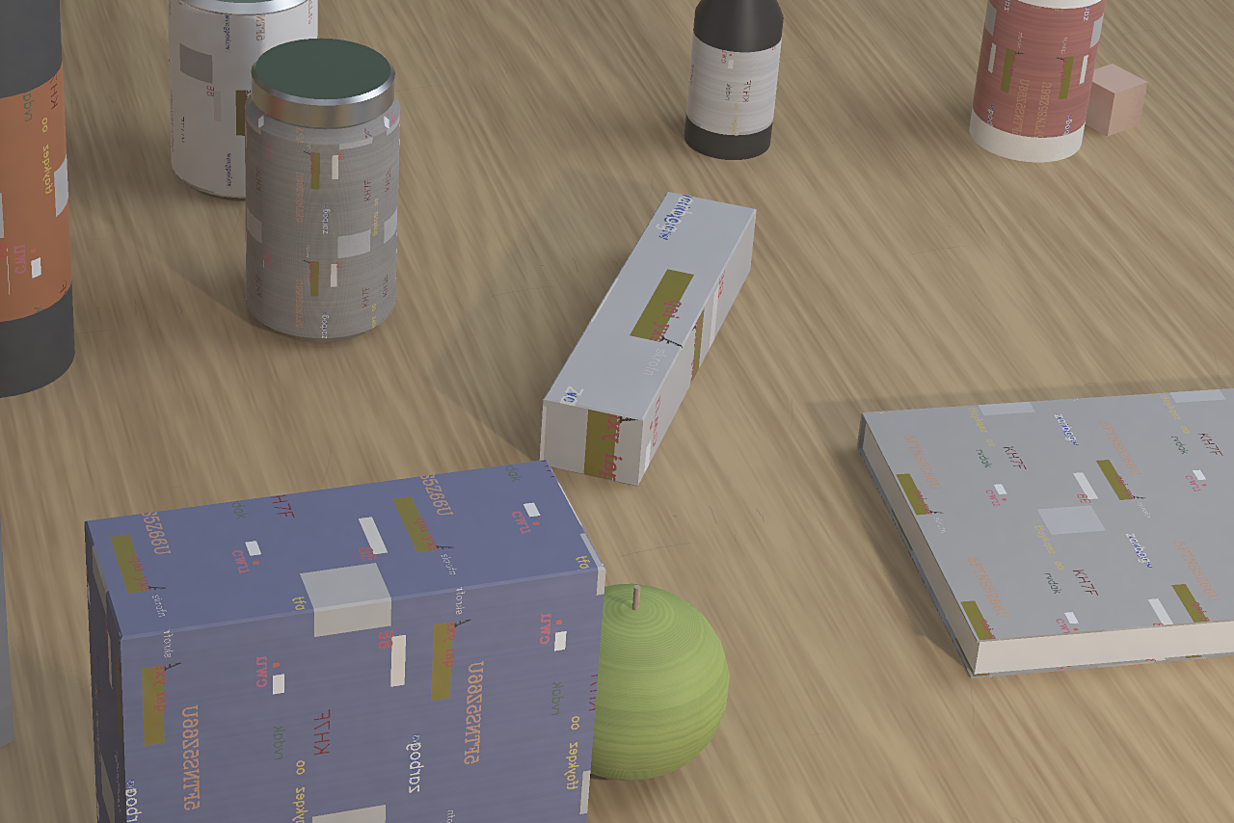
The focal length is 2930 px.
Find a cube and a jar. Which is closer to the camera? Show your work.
Cube: at (1114, 100), depth ≈ 159.2 cm
Jar: at (321, 189), depth ≈ 132.4 cm
Compare the depths: 132.4 < 159.2
Closer to the camera: jar
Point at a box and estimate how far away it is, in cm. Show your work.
Location: (647, 339)
Edges: (597, 309), (701, 363)
Apparent span = √((701 − 597)² + (363 − 309)²) = 117 px
Real span ≈ 5.6 cm
Distance = focal length × real span ÷ apparent span = 2930 × 5.6 ÷ 117 = 140.2 cm
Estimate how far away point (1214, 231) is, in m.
1.521
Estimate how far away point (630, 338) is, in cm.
132.8
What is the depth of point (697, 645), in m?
1.098
